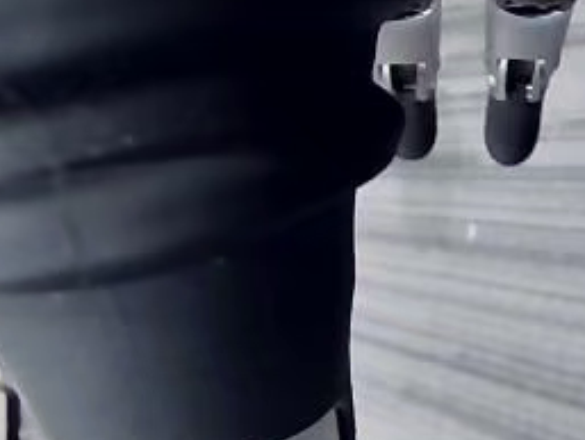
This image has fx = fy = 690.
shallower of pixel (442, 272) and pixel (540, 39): pixel (540, 39)
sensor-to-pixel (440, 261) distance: 79.3 centimeters
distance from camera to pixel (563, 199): 64.6 centimeters
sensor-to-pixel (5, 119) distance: 5.5 centimeters
